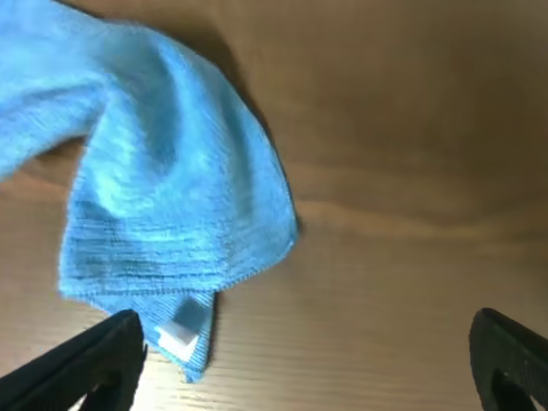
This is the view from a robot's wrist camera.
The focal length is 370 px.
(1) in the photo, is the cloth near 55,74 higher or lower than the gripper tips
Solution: Higher
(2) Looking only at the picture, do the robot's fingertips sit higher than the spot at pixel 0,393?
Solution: Yes
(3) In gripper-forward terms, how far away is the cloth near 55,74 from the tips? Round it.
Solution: 6 in
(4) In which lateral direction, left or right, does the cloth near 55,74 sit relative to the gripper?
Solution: Left
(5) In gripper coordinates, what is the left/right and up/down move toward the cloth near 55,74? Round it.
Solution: 5 in left, 2 in up
